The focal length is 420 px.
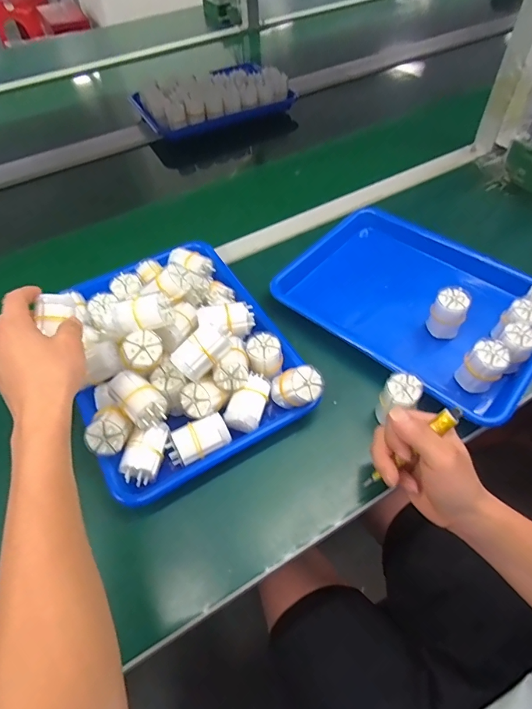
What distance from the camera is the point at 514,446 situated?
1017 millimetres

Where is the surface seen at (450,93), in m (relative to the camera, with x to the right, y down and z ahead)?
(0.577, -0.818, 1.316)

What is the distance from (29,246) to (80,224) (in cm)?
12.5

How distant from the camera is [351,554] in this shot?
1.067 m

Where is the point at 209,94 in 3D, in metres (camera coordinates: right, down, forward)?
(-0.119, -0.550, 0.889)

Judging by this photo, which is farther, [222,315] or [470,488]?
[222,315]

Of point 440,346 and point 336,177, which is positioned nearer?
point 440,346

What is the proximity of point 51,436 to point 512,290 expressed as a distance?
0.581 m

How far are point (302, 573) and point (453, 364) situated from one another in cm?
35.2

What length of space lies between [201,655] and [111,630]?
88.6 cm

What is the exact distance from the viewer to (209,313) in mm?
479

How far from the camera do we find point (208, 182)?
0.997m

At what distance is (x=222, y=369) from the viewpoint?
0.442 meters

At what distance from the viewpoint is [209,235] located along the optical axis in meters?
1.073

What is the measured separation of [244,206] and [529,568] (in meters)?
0.904

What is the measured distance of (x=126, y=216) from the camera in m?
1.032

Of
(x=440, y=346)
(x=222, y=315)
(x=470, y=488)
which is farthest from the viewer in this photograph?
(x=440, y=346)

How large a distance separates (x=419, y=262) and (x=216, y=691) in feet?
3.412

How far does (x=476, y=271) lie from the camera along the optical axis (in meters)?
0.598

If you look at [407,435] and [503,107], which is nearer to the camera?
[407,435]

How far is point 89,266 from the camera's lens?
1.061 meters

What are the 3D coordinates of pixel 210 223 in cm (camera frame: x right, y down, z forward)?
(-13.9, -32.9, 105.7)

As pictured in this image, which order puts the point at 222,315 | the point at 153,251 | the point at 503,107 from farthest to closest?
the point at 153,251 → the point at 503,107 → the point at 222,315
